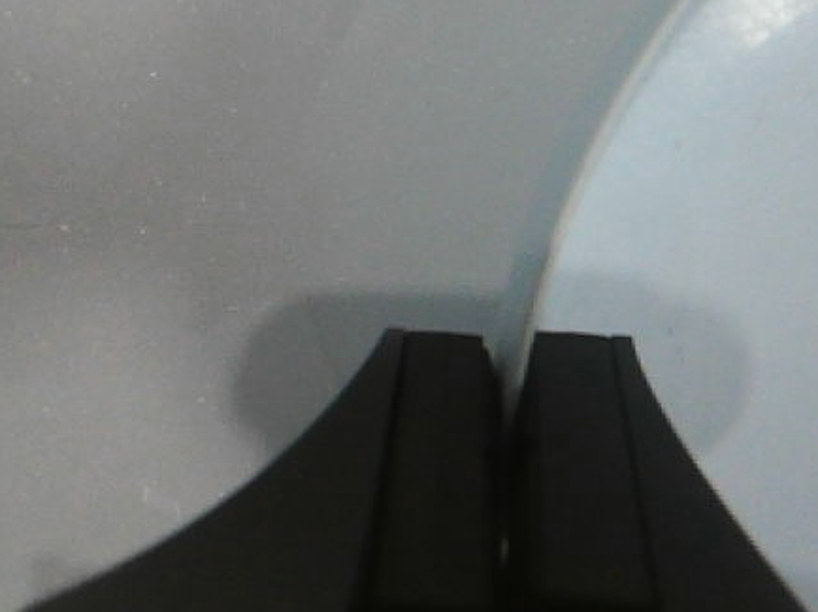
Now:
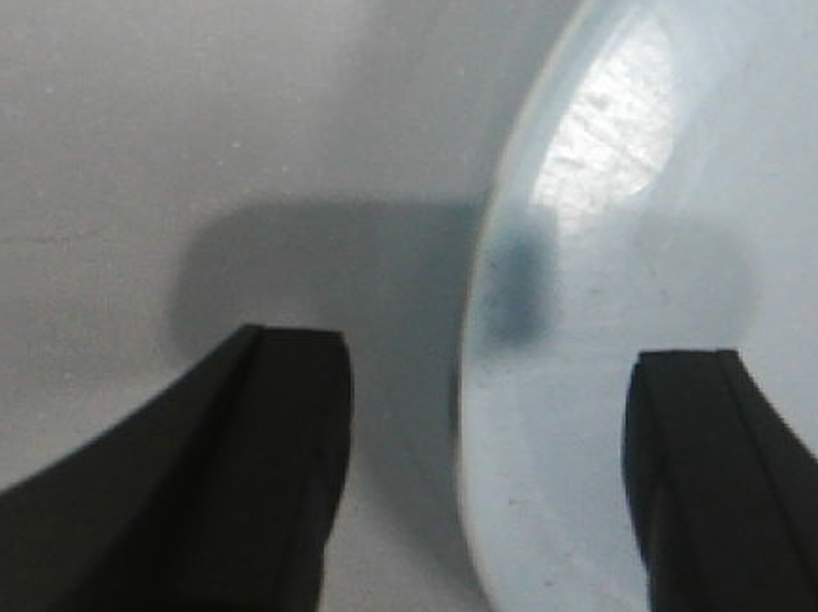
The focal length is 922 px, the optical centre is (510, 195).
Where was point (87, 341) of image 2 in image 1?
[49, 308]
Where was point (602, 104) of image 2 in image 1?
moved
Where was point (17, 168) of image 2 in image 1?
out of view
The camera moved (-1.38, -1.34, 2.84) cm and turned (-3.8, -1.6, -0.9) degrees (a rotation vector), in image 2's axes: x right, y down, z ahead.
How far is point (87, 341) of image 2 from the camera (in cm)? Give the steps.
Match in image 1: (49, 308)
Lens distortion: small
Corrected for the turn = (49, 308) rotated by (3.8, 1.6, 0.9) degrees = (82, 238)
Shift in y = 238 - 341 = -103 px
Pixels from centre = 238 - 195 = 43 px
Depth = (focal length × move down - pixels from centre × move ahead) / shift = (922 × (-1.34) - 43 × 2.84) / (-103) = (-1235.48 - 122.12) / (-103) = -1357.6 / (-103) = 13.2 cm
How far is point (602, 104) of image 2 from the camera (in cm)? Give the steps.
Match in image 1: it moved, so can't triangulate
Depth by eye ≈ 14.6 cm
